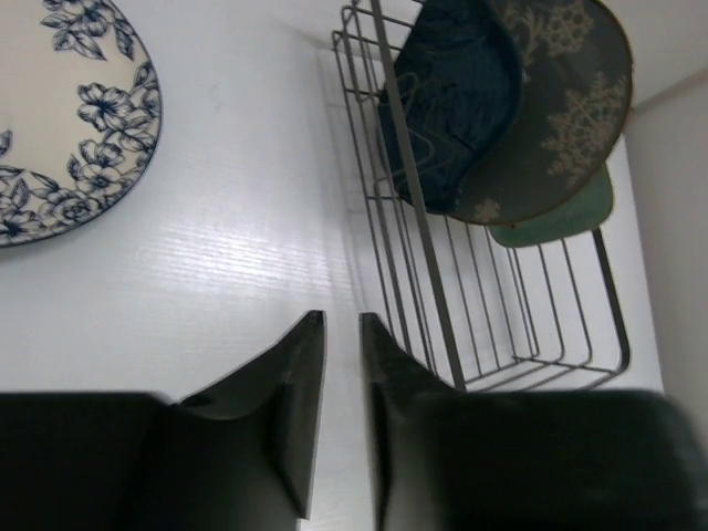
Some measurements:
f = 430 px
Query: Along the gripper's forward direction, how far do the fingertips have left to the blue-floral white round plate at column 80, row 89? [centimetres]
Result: 20.3 cm
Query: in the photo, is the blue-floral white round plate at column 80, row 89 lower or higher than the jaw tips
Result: higher
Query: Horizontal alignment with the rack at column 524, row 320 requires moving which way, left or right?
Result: right
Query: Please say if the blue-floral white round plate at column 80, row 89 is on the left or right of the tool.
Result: left
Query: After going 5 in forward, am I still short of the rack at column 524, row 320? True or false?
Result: true
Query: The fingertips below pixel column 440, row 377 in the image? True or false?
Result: false
